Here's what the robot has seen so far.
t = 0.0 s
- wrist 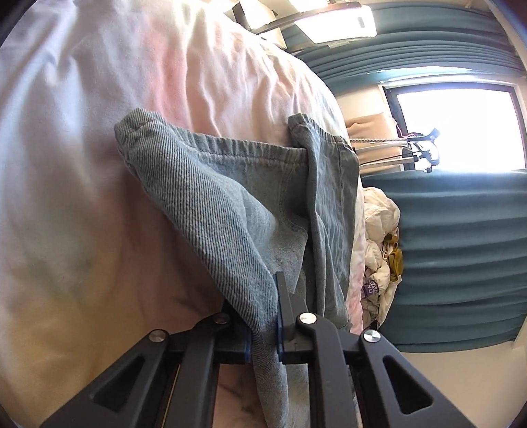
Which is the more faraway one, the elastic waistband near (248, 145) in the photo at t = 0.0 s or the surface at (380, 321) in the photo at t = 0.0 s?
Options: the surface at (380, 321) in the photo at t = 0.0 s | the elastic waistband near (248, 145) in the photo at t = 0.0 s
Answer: the surface at (380, 321) in the photo at t = 0.0 s
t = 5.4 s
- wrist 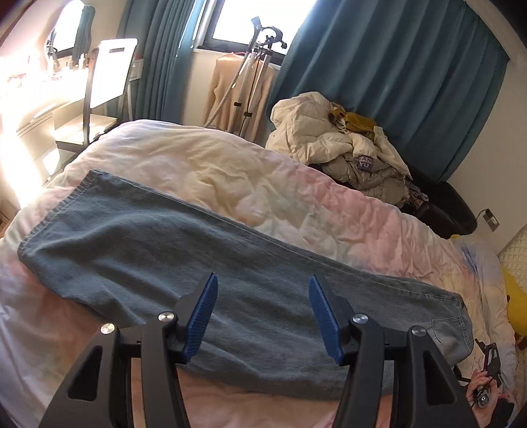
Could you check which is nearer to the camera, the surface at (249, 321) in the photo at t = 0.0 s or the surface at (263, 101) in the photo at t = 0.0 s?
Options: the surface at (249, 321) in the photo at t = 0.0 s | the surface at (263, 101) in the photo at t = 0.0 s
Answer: the surface at (249, 321) in the photo at t = 0.0 s
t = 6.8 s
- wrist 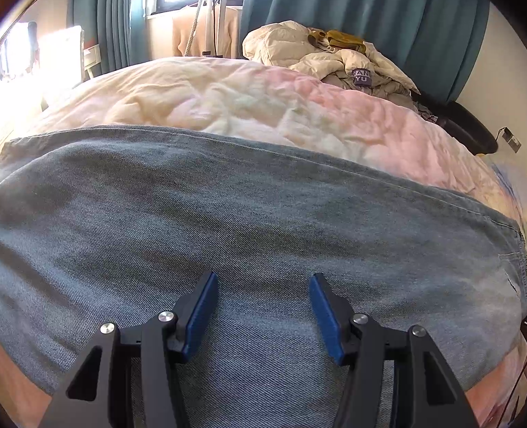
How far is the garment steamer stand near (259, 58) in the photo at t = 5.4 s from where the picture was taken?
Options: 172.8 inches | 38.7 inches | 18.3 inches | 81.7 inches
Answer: 38.7 inches
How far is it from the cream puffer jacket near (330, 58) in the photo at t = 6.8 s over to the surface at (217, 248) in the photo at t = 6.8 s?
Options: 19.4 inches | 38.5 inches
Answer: 38.5 inches
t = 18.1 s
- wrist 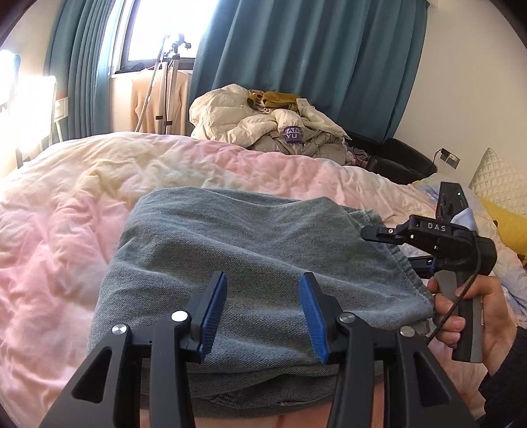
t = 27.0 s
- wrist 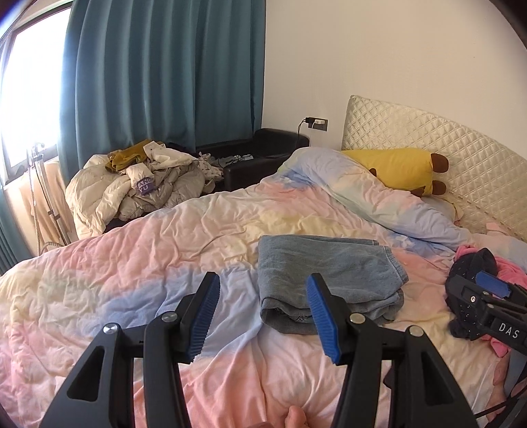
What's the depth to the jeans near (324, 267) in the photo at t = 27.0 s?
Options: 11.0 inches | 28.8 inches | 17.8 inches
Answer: 17.8 inches
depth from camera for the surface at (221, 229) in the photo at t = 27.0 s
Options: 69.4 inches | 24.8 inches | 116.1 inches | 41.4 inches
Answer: 24.8 inches
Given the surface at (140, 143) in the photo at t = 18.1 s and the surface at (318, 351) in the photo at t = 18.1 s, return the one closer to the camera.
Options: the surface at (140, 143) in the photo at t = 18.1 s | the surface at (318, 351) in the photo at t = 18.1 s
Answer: the surface at (318, 351) in the photo at t = 18.1 s
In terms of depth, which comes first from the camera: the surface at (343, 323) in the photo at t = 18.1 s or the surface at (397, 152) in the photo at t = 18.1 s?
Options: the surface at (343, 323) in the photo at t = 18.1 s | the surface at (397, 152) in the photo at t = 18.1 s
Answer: the surface at (343, 323) in the photo at t = 18.1 s
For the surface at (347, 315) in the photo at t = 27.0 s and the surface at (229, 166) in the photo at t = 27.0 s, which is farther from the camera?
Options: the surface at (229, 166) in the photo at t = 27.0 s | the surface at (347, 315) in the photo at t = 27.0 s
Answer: the surface at (229, 166) in the photo at t = 27.0 s
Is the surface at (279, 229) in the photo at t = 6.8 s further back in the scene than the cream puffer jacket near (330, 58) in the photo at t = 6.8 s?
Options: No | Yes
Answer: No
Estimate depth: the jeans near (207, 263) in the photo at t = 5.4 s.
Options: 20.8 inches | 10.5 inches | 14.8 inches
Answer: 10.5 inches
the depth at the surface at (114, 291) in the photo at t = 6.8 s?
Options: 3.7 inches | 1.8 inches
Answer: 3.7 inches
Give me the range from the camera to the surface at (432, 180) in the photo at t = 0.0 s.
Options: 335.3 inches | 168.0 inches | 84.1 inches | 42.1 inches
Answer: 42.1 inches
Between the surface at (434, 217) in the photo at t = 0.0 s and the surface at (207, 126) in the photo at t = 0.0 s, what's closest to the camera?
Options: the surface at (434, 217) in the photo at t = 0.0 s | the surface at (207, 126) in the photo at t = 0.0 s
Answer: the surface at (207, 126) in the photo at t = 0.0 s
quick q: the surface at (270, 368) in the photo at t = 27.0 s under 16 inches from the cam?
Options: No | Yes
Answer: Yes
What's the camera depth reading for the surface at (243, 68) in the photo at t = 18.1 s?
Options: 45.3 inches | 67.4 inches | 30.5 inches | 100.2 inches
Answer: 45.3 inches
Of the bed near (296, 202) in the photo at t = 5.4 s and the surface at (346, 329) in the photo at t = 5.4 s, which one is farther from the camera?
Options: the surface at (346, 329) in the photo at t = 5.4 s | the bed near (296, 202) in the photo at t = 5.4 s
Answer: the bed near (296, 202) in the photo at t = 5.4 s
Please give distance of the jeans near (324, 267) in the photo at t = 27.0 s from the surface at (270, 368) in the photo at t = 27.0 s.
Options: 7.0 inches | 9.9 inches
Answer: 9.9 inches
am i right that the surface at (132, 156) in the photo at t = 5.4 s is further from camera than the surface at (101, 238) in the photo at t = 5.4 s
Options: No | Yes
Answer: Yes
